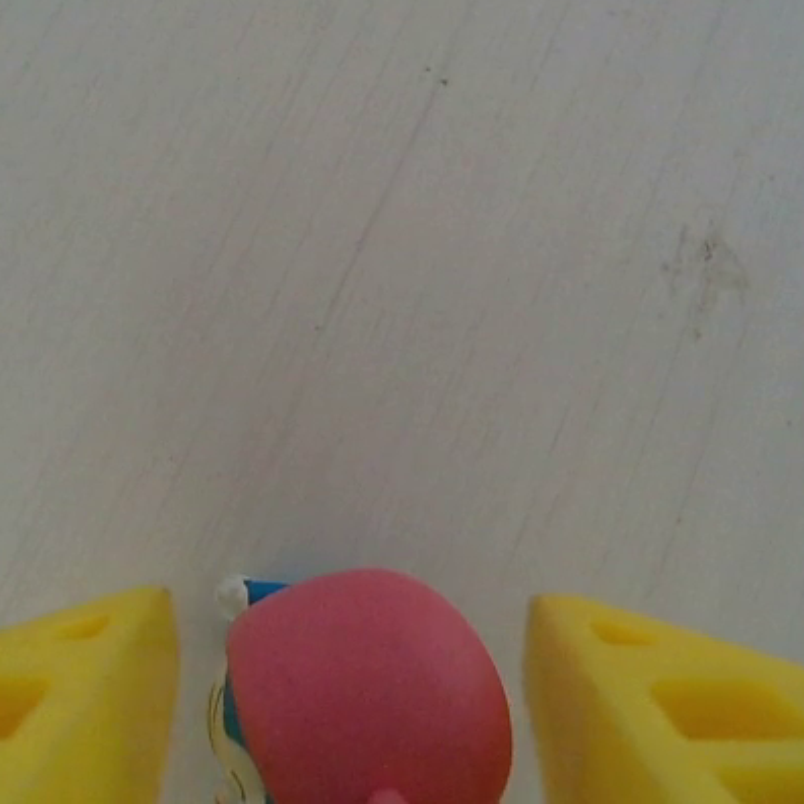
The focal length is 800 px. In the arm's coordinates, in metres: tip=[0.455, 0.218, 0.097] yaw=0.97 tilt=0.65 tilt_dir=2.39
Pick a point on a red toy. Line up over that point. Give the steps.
Red toy: pixel (368, 693)
Spot straight below the gripper: (351, 631)
Offset right in the image ≈ -0.001 m
Offset up in the image ≈ -0.002 m
Image right, in the arm's axes = (cos(yaw), sin(yaw)) = (cos(0.97), sin(0.97)) = (0.565, 0.825)
Image up, in the arm's axes = (-sin(yaw), cos(yaw)) = (-0.825, 0.565)
Move = offset right × image right + offset up × image up = -0.001 × (0.565, 0.825) + (-0.002) × (-0.825, 0.565) = (0.001, -0.002) m
New position = tip + move = (0.455, 0.218) + (0.001, -0.002) = (0.456, 0.216) m
Length of the move = √(0.001² + (-0.002)²) = 0.002 m
Already lined up (within 0.02 m)? 0.002 < 0.02, so yes
